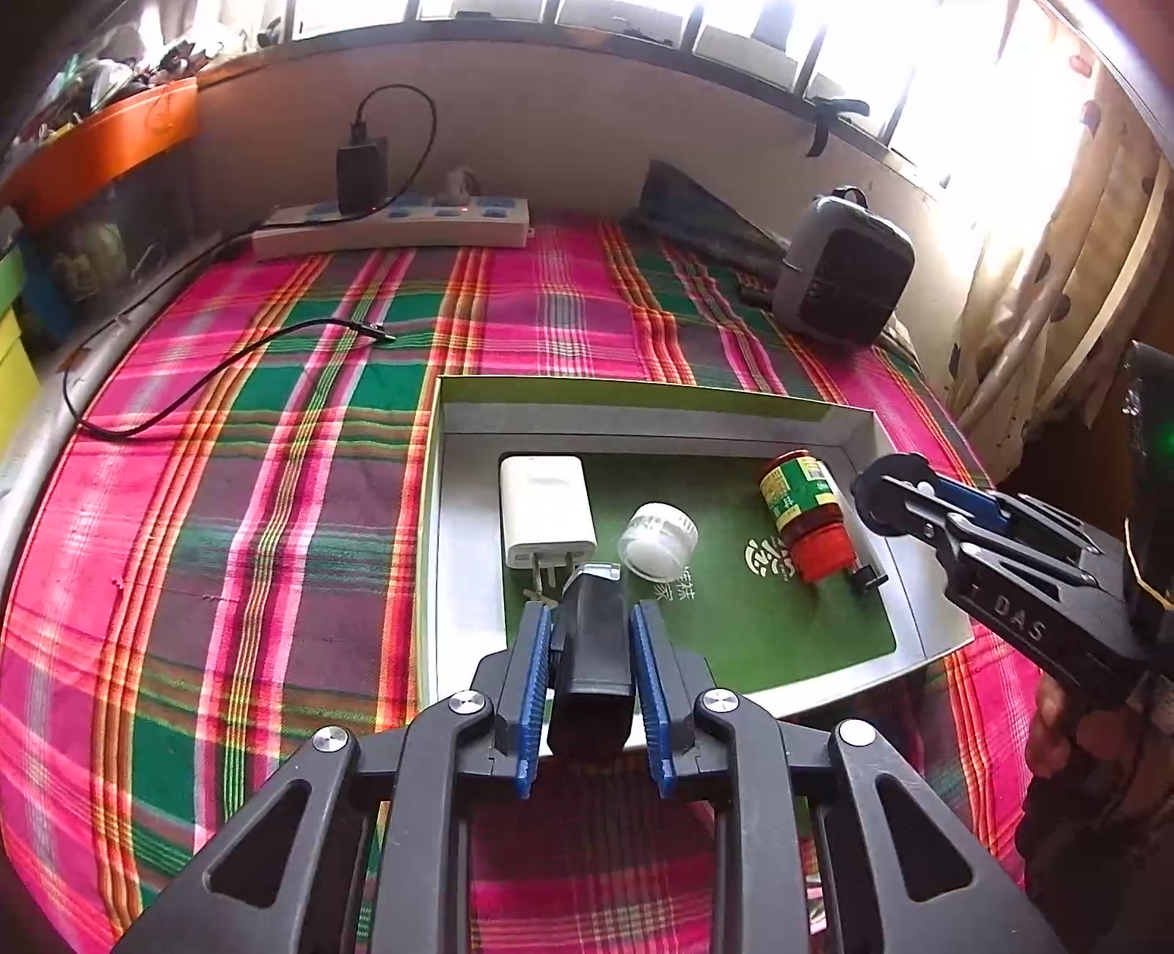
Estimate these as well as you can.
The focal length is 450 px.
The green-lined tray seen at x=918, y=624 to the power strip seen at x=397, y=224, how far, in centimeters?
46

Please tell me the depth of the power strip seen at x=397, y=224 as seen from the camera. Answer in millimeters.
302

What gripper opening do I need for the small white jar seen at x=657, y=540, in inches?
1

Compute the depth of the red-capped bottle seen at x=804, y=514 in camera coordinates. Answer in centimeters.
18

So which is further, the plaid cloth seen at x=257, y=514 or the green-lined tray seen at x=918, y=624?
green-lined tray

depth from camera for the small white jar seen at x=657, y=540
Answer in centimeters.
16

